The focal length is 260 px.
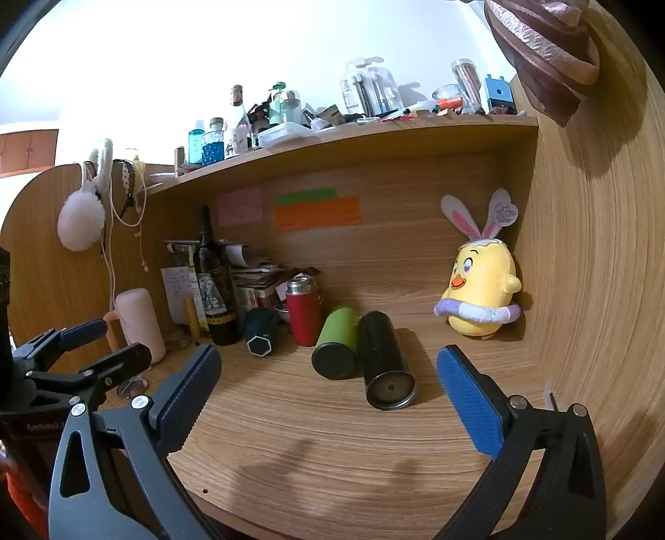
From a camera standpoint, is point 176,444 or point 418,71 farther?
point 418,71

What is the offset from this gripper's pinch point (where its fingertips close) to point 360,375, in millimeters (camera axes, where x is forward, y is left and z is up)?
(243, -49, -116)

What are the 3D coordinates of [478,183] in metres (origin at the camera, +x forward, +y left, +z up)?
(0.453, -0.322, 0.198)

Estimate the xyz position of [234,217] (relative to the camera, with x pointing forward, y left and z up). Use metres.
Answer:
(0.650, 0.251, 0.158)

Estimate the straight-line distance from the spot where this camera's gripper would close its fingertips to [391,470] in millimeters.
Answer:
181

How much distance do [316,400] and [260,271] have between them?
0.312 metres

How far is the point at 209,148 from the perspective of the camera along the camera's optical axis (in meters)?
0.414

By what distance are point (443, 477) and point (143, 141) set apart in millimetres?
1247

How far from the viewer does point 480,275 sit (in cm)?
37.1

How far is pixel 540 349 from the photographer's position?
282 mm

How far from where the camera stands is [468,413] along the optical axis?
7.5 cm

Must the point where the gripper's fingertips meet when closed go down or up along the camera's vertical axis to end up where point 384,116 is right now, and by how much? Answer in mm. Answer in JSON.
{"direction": "up", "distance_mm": 295}

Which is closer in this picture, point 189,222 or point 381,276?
point 381,276

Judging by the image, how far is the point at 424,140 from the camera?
343mm

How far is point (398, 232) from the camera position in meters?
0.539

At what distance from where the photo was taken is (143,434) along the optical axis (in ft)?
0.159

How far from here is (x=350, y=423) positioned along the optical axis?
0.274m

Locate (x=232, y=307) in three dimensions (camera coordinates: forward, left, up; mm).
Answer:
(514, 202, -65)

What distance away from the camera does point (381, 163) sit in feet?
1.664

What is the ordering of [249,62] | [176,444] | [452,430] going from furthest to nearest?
1. [249,62]
2. [452,430]
3. [176,444]

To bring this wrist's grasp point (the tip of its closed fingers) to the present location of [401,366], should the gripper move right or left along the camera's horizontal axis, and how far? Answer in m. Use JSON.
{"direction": "right", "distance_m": 0.087}

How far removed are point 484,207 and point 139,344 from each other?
0.597 metres

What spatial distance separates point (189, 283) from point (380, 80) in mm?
627

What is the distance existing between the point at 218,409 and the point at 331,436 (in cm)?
17.0

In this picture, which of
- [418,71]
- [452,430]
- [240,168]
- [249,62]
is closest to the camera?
[452,430]

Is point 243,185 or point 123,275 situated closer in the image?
point 123,275

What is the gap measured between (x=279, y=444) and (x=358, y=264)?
16.67 inches
